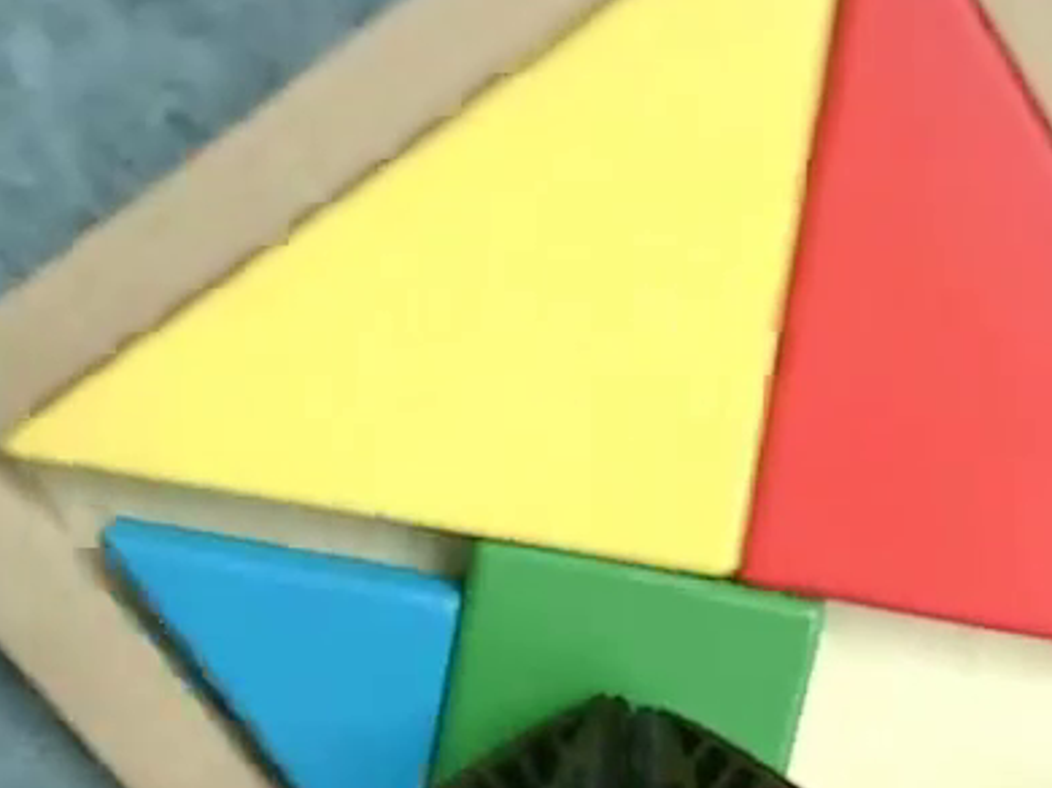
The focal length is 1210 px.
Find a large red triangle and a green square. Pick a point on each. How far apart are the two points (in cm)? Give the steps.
Large red triangle: pixel (1002, 398), depth ≈ 11.8 cm
Green square: pixel (654, 622), depth ≈ 12.1 cm
Offset across the image ≈ 4.0 cm
Depth offset = 12.1 − 11.8 = 0.3 cm
Total distance = √(offset across the image² + depth offset²) = √(4.0² + 0.3²) = 4.0 cm
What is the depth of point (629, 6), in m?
0.11
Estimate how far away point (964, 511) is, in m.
0.12
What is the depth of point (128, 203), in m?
0.12
